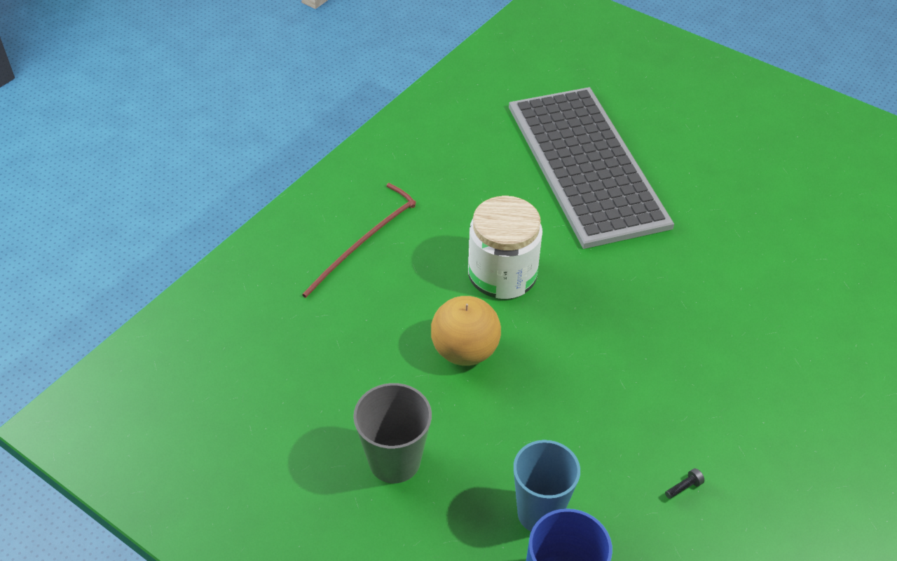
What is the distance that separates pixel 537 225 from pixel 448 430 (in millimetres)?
272

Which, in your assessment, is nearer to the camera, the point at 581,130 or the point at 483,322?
the point at 483,322

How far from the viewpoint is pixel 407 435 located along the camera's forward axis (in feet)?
3.93

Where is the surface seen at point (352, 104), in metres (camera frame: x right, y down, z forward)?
(-0.228, -0.421, 2.545)

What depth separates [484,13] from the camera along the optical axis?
2.79m

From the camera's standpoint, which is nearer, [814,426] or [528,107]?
[814,426]

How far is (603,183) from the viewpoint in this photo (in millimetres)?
1471

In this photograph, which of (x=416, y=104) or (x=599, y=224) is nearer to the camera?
(x=599, y=224)

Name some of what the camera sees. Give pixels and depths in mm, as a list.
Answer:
- keyboard (589, 168): 1489 mm
- cup (393, 426): 1194 mm

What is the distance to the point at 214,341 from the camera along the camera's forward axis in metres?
1.30

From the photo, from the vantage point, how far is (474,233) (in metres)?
1.30

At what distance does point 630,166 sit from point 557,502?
58.7 cm

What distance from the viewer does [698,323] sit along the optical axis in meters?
1.33

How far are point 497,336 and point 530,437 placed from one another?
125 millimetres

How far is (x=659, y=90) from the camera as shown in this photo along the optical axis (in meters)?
1.63

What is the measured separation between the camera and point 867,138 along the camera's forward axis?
1.57 meters

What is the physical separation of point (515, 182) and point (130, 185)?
1171mm

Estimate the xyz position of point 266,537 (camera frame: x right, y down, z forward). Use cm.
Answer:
(-19.3, 27.2, 112.9)
